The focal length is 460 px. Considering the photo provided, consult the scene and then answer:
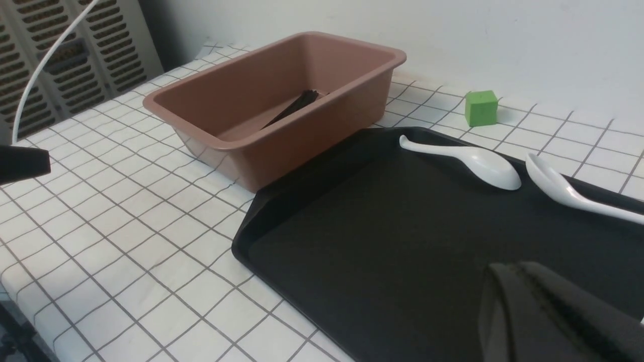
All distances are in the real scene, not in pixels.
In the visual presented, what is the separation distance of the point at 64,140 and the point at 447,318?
0.69m

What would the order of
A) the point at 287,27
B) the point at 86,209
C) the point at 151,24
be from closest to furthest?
the point at 86,209
the point at 287,27
the point at 151,24

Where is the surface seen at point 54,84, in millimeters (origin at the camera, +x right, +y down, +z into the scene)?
(-608, -230, 1006)

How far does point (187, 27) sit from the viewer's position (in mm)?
1082

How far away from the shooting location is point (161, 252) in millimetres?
501

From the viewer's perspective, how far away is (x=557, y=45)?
0.59 meters

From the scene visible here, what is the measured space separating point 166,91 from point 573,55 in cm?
53.4

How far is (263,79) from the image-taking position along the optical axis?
707 mm

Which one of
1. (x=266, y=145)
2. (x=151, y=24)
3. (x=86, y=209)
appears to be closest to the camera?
(x=266, y=145)

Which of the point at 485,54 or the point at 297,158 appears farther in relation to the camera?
the point at 485,54

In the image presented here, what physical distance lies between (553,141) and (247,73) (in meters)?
0.43

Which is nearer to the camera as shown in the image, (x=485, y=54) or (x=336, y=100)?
(x=336, y=100)

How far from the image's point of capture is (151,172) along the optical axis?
0.65 meters

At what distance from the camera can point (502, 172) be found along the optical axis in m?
0.50

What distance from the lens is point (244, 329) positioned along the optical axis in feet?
1.33

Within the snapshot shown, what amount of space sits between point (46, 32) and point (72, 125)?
297 millimetres

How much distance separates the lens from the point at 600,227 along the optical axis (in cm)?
44.0

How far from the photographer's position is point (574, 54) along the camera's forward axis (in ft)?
1.91

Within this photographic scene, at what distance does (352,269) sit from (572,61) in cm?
40.5

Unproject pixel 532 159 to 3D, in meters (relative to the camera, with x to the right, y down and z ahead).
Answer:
(0.210, -0.031, 0.480)

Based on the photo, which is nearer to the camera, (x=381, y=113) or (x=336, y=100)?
(x=336, y=100)

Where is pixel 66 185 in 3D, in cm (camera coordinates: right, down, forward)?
(-37.2, -0.6, 64.5)

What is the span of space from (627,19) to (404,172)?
0.31 m
